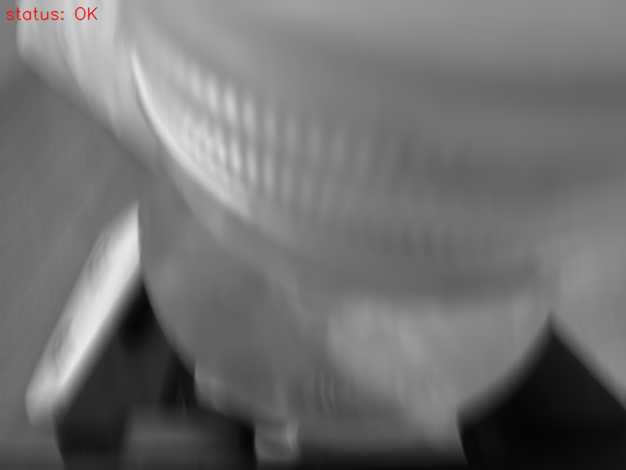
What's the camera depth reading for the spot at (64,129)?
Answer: roughly 25.6 centimetres
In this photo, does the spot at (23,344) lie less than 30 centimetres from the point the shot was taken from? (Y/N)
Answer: Y
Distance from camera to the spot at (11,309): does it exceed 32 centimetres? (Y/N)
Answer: N
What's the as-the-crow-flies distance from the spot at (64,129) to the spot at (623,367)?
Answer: roughly 45.5 centimetres
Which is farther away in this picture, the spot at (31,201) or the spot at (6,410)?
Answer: the spot at (31,201)
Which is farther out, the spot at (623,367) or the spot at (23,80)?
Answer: the spot at (623,367)
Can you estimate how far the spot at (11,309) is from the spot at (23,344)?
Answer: roughly 1.9 centimetres
